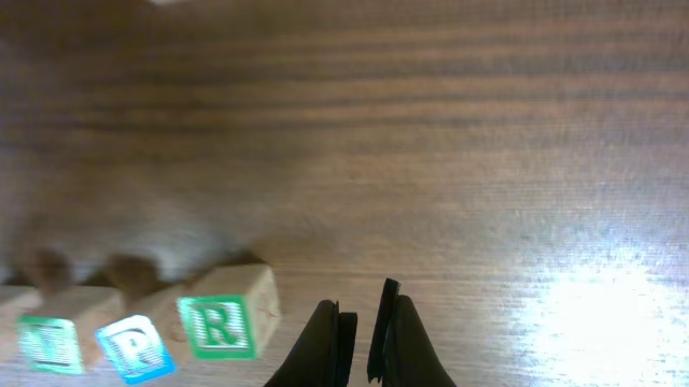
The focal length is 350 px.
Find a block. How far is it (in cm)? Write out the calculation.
Location: (230, 305)
Edges: (181, 317), (277, 309)
Apparent size = √((277 - 181)² + (317 - 309)²) = 96 px
True size ≈ 4.3 cm
Depth = focal length · true size / apparent size = 350 · 4.3 / 96 = 15.7 cm
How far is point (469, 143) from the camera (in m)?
0.15
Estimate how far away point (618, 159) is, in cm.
13.8
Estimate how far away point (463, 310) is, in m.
0.16
